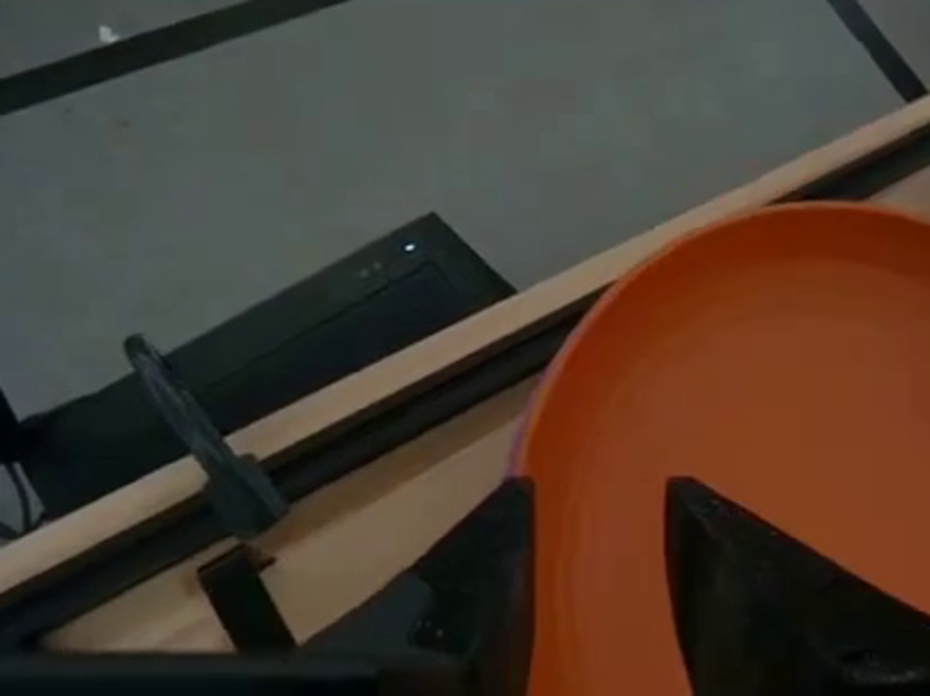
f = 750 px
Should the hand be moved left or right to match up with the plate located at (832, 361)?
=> Right
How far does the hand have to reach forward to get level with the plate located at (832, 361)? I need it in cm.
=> 10.2 cm
